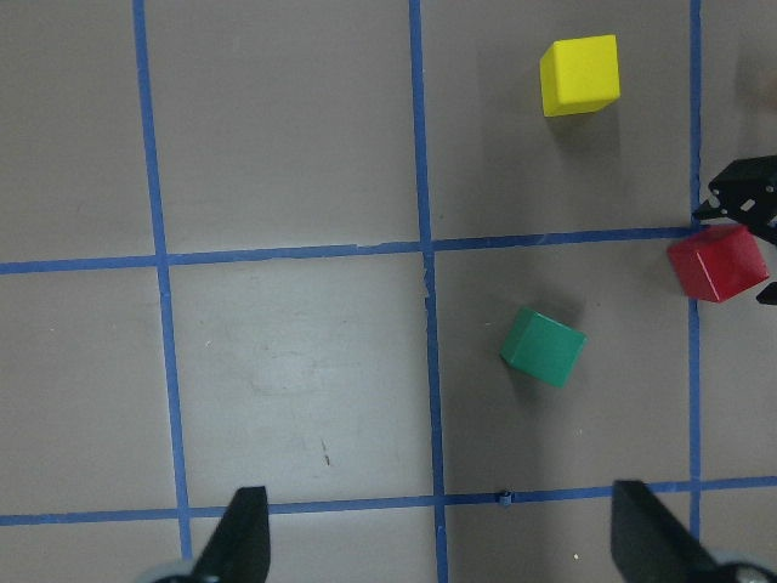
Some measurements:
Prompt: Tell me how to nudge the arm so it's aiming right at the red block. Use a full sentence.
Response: Aligning the claw with the red block in the gripper frame takes 251 millimetres right and 48 millimetres up.

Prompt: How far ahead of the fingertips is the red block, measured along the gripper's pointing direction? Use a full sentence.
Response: The fingertips would draw level with the red block after a forward move of 306 millimetres.

